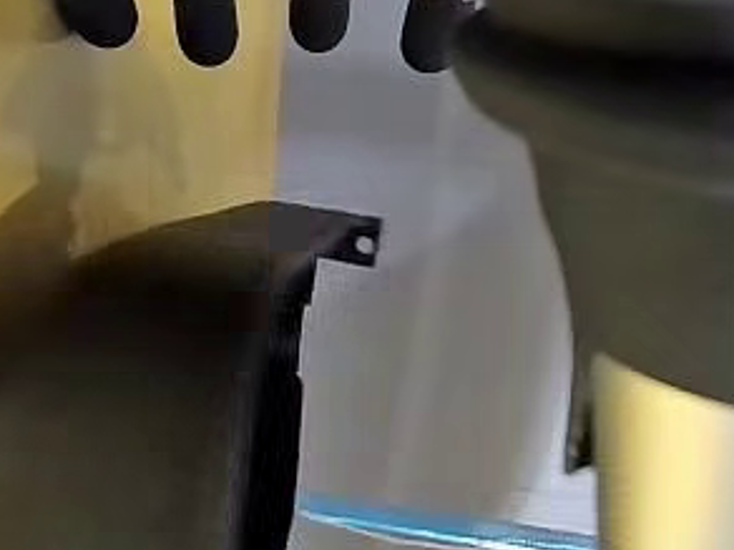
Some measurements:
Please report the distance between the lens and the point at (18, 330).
It's roughly 14.4 cm from the lens.
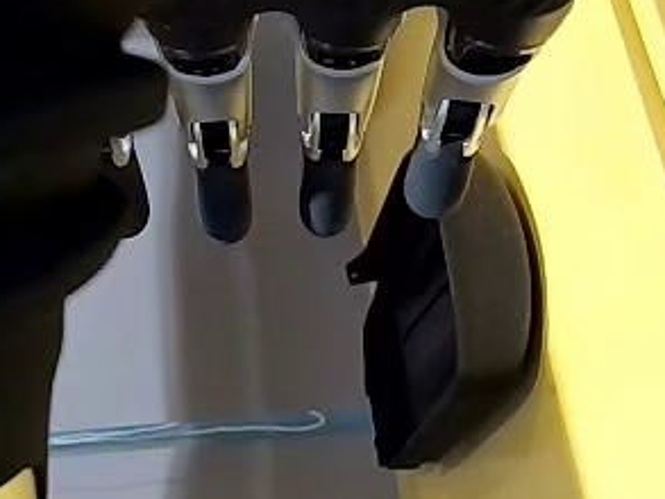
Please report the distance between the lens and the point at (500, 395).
It's roughly 31.6 cm from the lens.
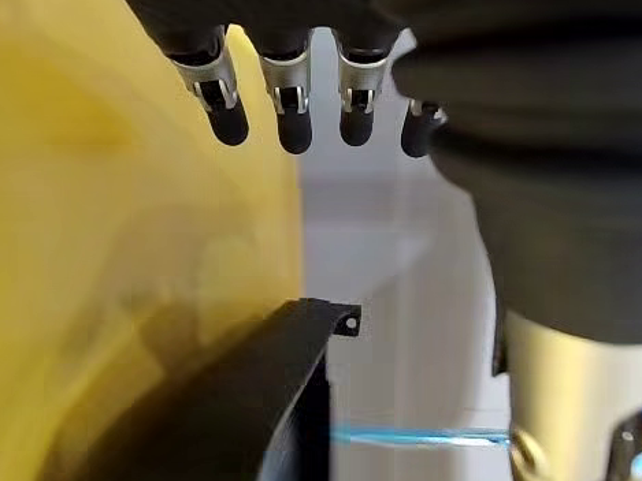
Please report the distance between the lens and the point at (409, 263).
It's roughly 53.7 cm from the lens.
